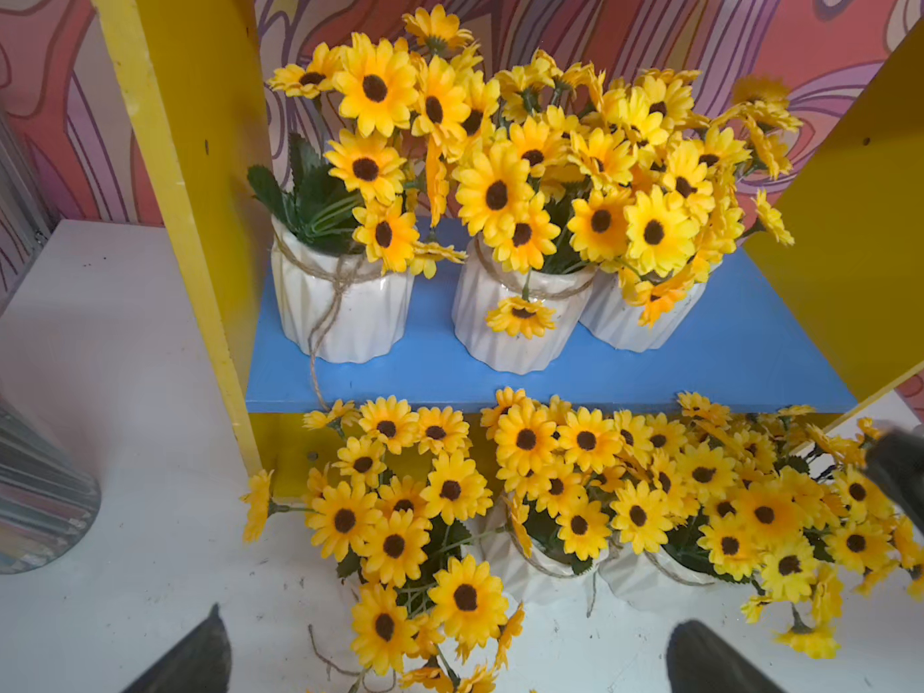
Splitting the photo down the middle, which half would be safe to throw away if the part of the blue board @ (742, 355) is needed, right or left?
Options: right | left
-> left
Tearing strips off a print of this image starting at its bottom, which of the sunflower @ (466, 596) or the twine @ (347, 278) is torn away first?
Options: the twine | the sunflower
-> the sunflower
